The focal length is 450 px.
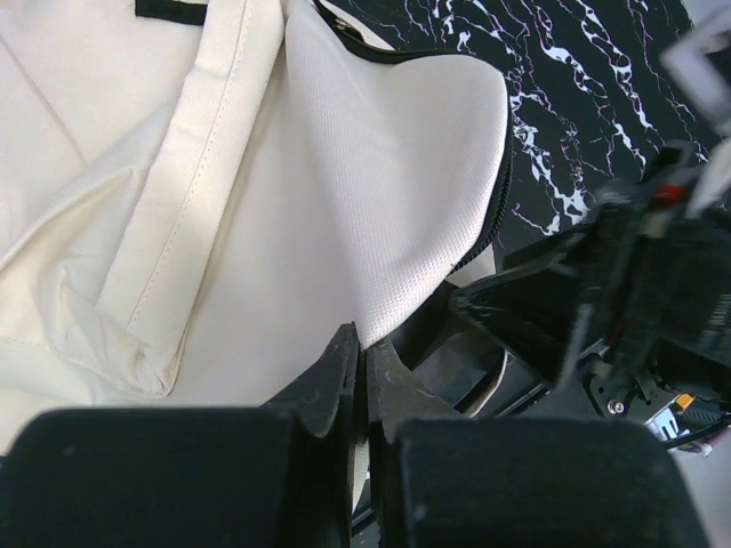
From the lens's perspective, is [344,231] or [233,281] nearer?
[344,231]

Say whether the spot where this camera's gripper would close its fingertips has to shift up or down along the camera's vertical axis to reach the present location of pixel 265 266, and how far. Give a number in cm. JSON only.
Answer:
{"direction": "up", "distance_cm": 2.6}

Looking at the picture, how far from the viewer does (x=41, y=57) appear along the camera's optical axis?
289 mm

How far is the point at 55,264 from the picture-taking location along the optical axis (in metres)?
0.272

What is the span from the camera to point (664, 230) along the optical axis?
0.168m

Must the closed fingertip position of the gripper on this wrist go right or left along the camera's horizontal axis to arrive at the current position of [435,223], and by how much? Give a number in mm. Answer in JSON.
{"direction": "right", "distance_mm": 24}

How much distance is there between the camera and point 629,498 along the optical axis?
0.030 m

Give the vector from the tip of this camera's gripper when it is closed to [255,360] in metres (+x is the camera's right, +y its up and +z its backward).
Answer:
(-0.058, -0.025, -0.090)

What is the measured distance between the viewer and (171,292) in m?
0.261

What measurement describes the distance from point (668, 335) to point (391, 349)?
140 millimetres

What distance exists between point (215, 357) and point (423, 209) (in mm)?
164

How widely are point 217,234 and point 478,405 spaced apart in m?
0.262

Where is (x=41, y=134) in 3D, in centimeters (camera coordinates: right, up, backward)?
(-21.4, 9.5, -28.9)

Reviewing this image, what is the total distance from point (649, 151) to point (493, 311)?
346 millimetres

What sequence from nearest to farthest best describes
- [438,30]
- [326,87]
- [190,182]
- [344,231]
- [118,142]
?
[344,231] < [326,87] < [190,182] < [118,142] < [438,30]

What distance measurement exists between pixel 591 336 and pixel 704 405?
367 mm

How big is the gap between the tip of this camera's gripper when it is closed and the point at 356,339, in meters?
0.022

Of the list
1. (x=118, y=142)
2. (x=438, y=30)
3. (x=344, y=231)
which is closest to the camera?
(x=344, y=231)

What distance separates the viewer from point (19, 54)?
0.939ft

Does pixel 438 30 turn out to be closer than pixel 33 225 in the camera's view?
No

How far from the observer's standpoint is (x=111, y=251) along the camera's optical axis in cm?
26.7

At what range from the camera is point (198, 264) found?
0.264m

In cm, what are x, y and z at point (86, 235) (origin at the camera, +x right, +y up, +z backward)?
(-17.4, 2.6, -27.4)

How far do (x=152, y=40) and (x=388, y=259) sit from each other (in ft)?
0.886

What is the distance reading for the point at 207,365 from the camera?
0.846 feet

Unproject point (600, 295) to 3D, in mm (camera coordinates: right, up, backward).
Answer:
(99, -7, -188)
